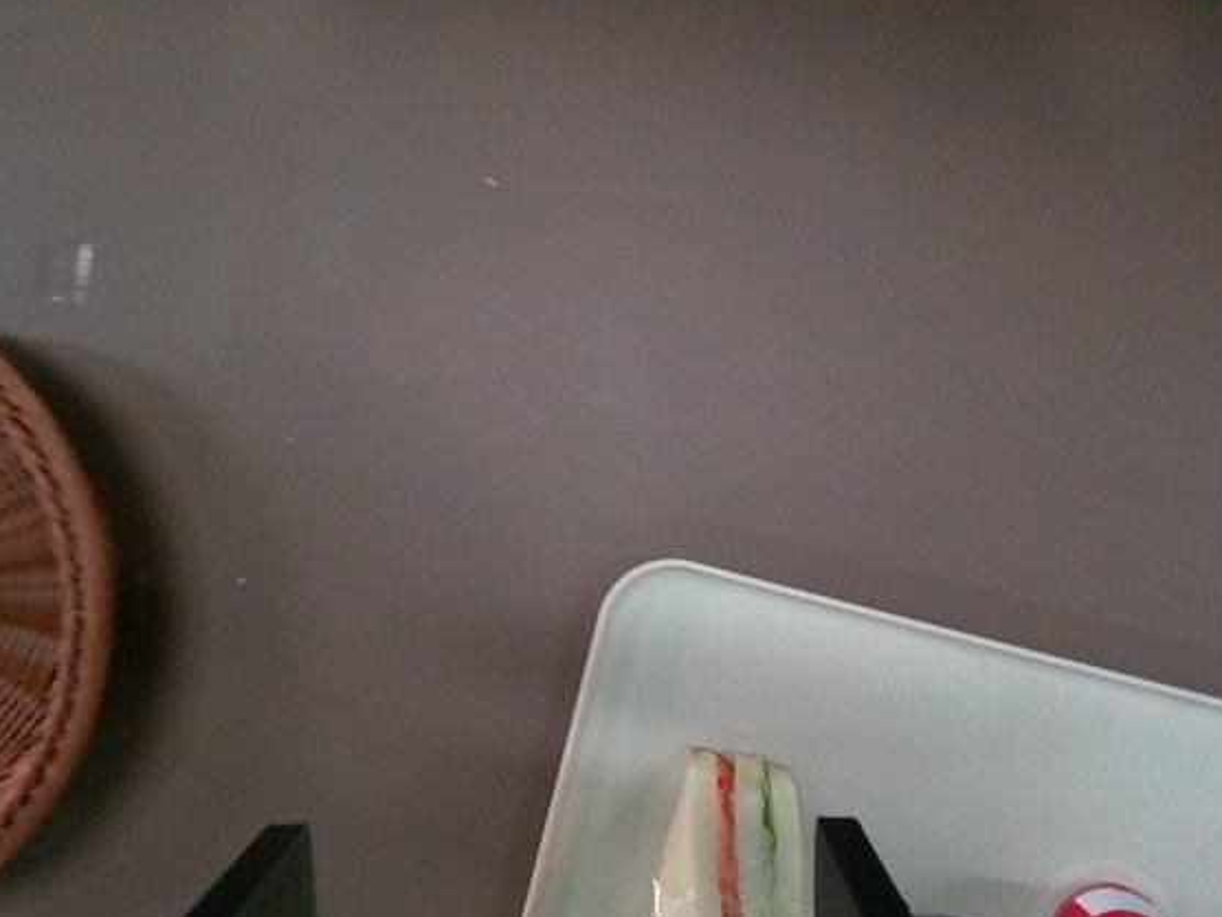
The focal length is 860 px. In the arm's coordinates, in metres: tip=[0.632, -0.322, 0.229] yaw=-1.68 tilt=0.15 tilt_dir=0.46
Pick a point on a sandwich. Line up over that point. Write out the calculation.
Sandwich: at (732, 902)
Going straight down, the gripper lands at: (632, 615)
Gap right in the image ≈ 0.042 m
Gap up in the image ≈ -0.108 m
Image right, in the arm's axes = (cos(yaw), sin(yaw)) = (cos(-1.68), sin(-1.68)) = (-0.109, -0.994)
Image up, in the arm's axes = (-sin(yaw), cos(yaw)) = (0.994, -0.109)
Move = gap right * image right + gap up * image up = 0.042 * (-0.109, -0.994) + (-0.108) * (0.994, -0.109) = (-0.112, -0.030) m
New position = tip + move = (0.632, -0.322) + (-0.112, -0.030) = (0.520, -0.352) m
Distance to move = sqrt((-0.112)^2 + (-0.030)^2) = 0.116 m
Lined up to begin with (within 0.02 m)? 0.116 >= 0.02, so no
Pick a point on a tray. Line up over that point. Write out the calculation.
Tray: at (965, 728)
Going straight down, the gripper lands at: (632, 615)
Gap right in the image ≈ 0.148 m
Gap up in the image ≈ -0.050 m
Image right, in the arm's axes = (cos(yaw), sin(yaw)) = (cos(-1.68), sin(-1.68)) = (-0.109, -0.994)
Image up, in the arm's axes = (-sin(yaw), cos(yaw)) = (0.994, -0.109)
Move = gap right * image right + gap up * image up = 0.148 * (-0.109, -0.994) + (-0.050) * (0.994, -0.109) = (-0.066, -0.142) m
New position = tip + move = (0.632, -0.322) + (-0.066, -0.142) = (0.566, -0.464) m
Distance to move = sqrt((-0.066)^2 + (-0.142)^2) = 0.157 m
Lined up to begin with (within 0.02 m)? 0.157 >= 0.02, so no
